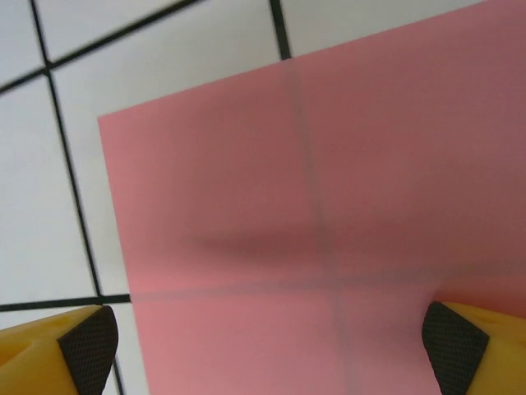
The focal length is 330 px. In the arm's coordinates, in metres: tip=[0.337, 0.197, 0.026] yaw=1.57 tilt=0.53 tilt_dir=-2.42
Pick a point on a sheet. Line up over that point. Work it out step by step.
Sheet: pixel (329, 206)
Spot straight below the gripper: (287, 300)
Offset right in the picture ≈ 0.015 m
Offset up in the picture ≈ 0.032 m
Picture right, in the arm's axes = (cos(yaw), sin(yaw)) = (cos(1.57), sin(1.57)) = (0.001, 1.000)
Picture up, in the arm's axes = (-sin(yaw), cos(yaw)) = (-1.000, 0.001)
Move = offset right · picture right + offset up · picture up = 0.015 · (0.001, 1.000) + 0.032 · (-1.000, 0.001) = (-0.032, 0.015) m
Target = tip + move = (0.337, 0.197) + (-0.032, 0.015) = (0.305, 0.212) m
Length of the move = √((-0.032)² + 0.015²) = 0.035 m
Lined up before the move (within 0.02 m)? 0.035 ≥ 0.02, so no
